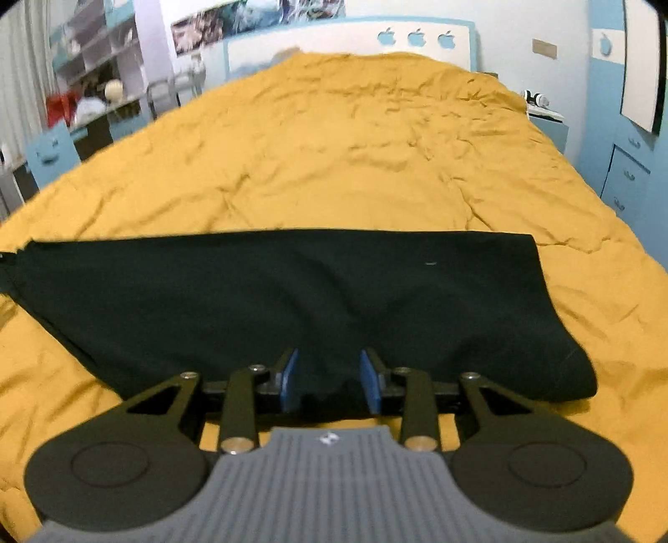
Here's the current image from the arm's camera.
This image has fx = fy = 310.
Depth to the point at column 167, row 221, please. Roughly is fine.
16 inches.
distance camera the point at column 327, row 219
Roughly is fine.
14 inches.
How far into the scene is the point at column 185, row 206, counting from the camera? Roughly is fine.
17 inches.
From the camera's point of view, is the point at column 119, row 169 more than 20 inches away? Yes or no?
Yes.
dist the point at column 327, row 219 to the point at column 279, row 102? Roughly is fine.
37 inches.
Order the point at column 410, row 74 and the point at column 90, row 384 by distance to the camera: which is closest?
The point at column 90, row 384.
